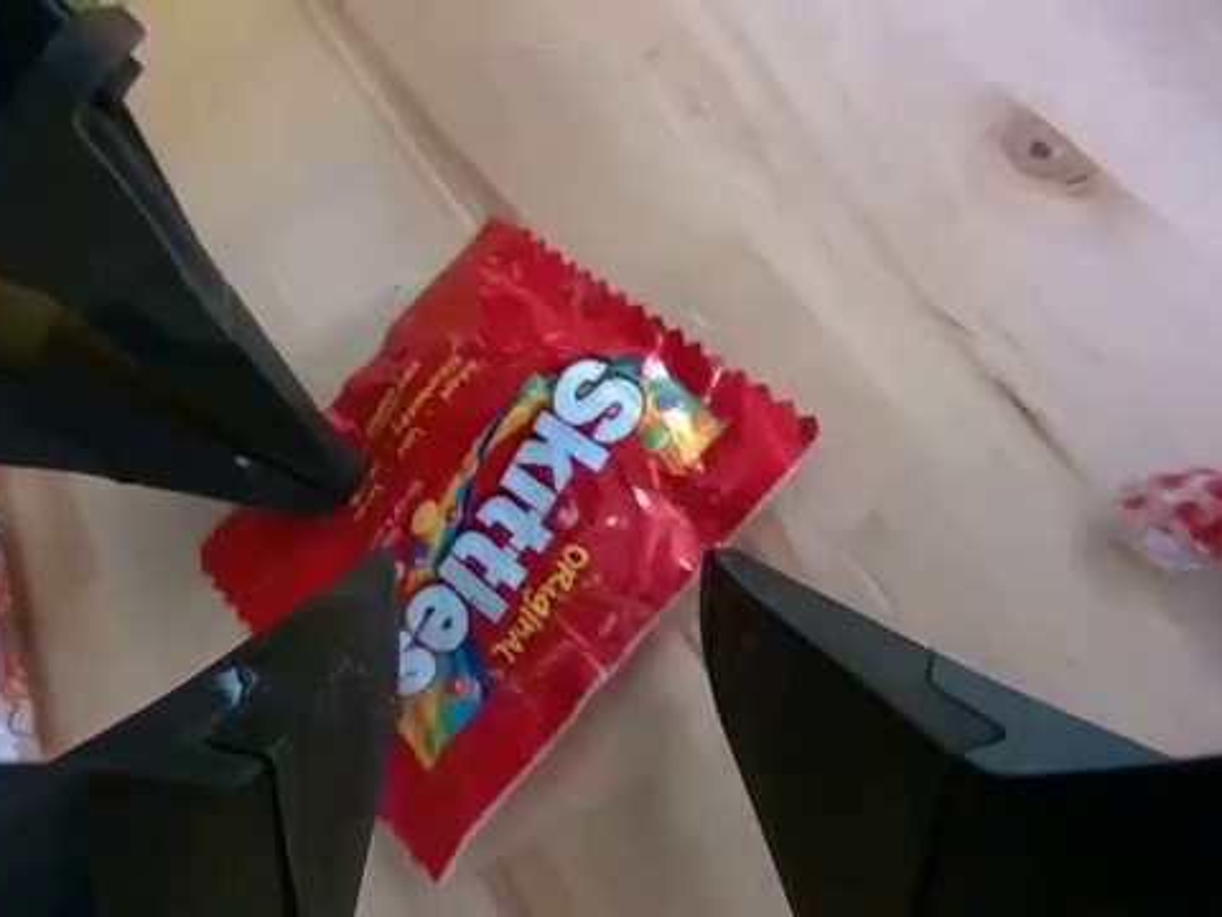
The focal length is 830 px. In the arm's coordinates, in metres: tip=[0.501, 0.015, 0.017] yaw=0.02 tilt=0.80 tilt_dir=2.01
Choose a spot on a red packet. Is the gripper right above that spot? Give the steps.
Red packet: pixel (510, 533)
Going straight down, the gripper lands at: (606, 616)
Error right in the picture ~ -0.014 m
Error up in the picture ~ 0.014 m
Picture right, in the arm's axes = (cos(yaw), sin(yaw)) = (cos(0.02), sin(0.02)) = (1.000, 0.020)
Picture up, in the arm's axes = (-sin(yaw), cos(yaw)) = (-0.020, 1.000)
Move = error right * picture right + error up * picture up = -0.014 * (1.000, 0.020) + 0.014 * (-0.020, 1.000) = (-0.014, 0.014) m
Goal = tip + move = (0.501, 0.015) + (-0.014, 0.014) = (0.487, 0.029) m
Length of the move = sqrt((-0.014)**2 + 0.014**2) = 0.01980 m
Lined up (within 0.02 m)? 0.01980 < 0.02, so yes
